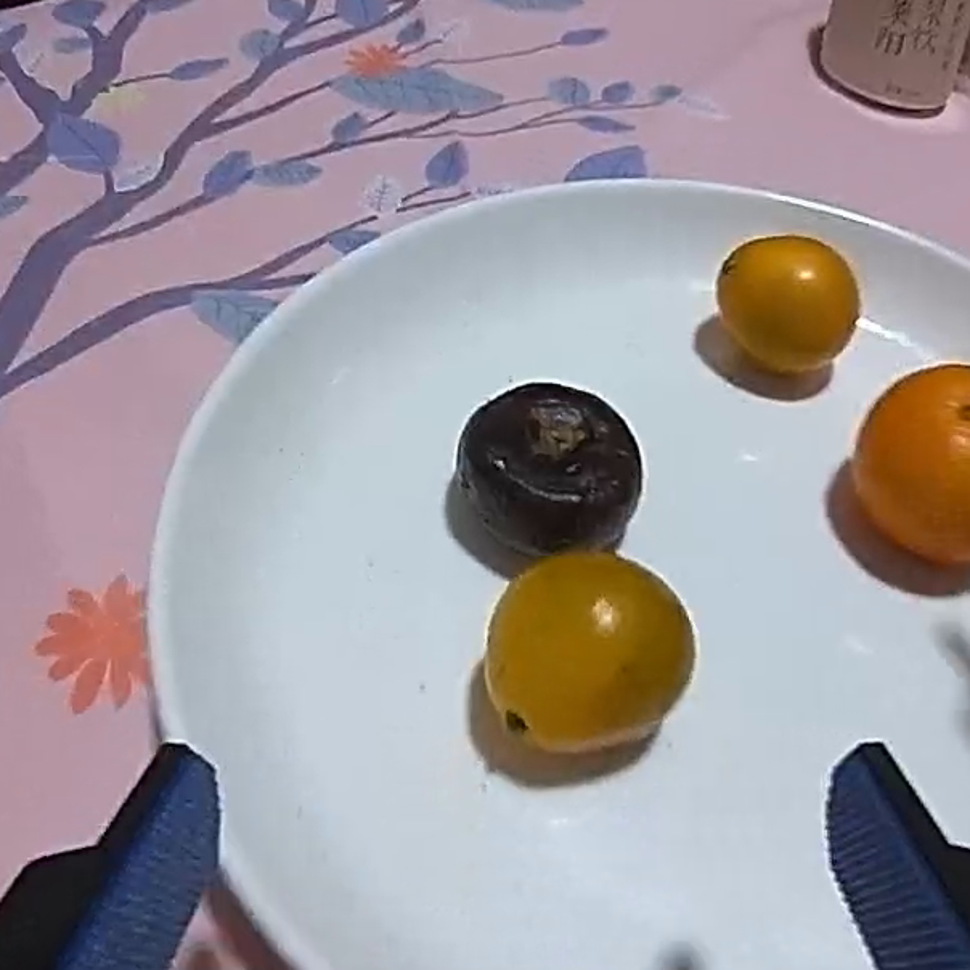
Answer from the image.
Out of the dark fruit at (548, 461) and the white plate, the one further from the camera is the dark fruit.
To fit around the yellow fruit at (593, 643), the fingers should spread 0.038 m.
From the viewpoint of this photo, the yellow fruit at (593, 643) is 0.170 m away.
